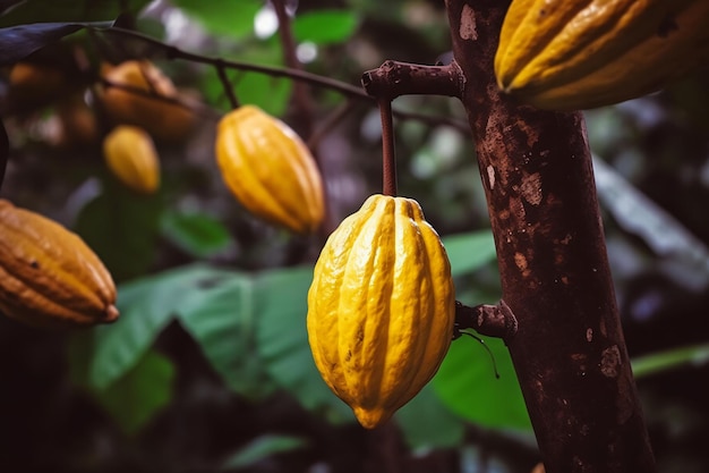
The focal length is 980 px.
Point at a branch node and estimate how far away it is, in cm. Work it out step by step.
Position in the image: (412, 79)
Endpoints: (361, 81), (462, 79)
Apparent size = √((462 - 361)² + (81 - 79)²) = 101 px
Actual size ≈ 6.6 cm
Depth = focal length × actual size / apparent size = 980 × 6.6 / 101 = 64.0 cm
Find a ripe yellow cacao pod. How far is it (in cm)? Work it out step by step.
Position in the image: (382, 306)
Endpoints: (368, 427), (391, 197)
Apparent size = √((391 - 368)² + (427 - 197)²) = 231 px
Actual size ≈ 14.7 cm
Depth = focal length × actual size / apparent size = 980 × 14.7 / 231 = 62.4 cm
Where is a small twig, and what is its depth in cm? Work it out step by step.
Position in the image: (280, 72)
Endpoints: (90, 31), (467, 126)
Apparent size = √((467 - 90)² + (126 - 31)²) = 389 px
Actual size ≈ 35.0 cm
Depth = focal length × actual size / apparent size = 980 × 35.0 / 389 = 88.2 cm
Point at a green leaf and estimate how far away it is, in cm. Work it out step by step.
Position in the image: (292, 341)
Endpoints: (268, 272), (330, 421)
Apparent size = √((330 - 268)² + (421 - 272)²) = 161 px
Actual size ≈ 19.0 cm
Depth = focal length × actual size / apparent size = 980 × 19.0 / 161 = 115.7 cm
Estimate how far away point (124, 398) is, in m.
1.453
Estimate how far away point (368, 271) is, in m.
0.620
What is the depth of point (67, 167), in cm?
161.6
